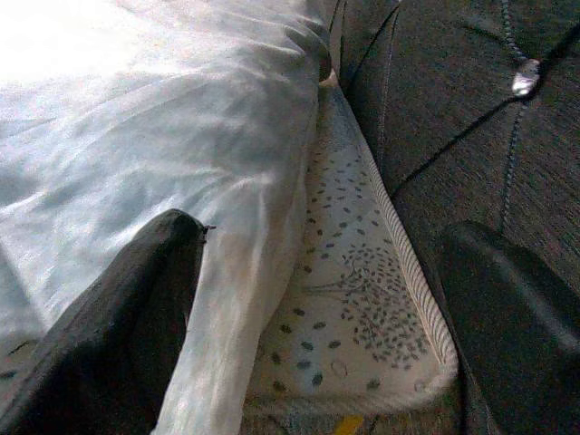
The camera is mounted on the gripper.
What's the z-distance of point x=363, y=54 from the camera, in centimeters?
51.9 cm.
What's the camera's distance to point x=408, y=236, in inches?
13.2 in.
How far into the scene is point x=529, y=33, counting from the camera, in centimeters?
19.2 cm.
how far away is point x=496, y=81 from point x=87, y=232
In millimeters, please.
225 mm.
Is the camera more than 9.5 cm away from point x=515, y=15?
Yes.
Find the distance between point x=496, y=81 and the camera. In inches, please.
8.5 in.
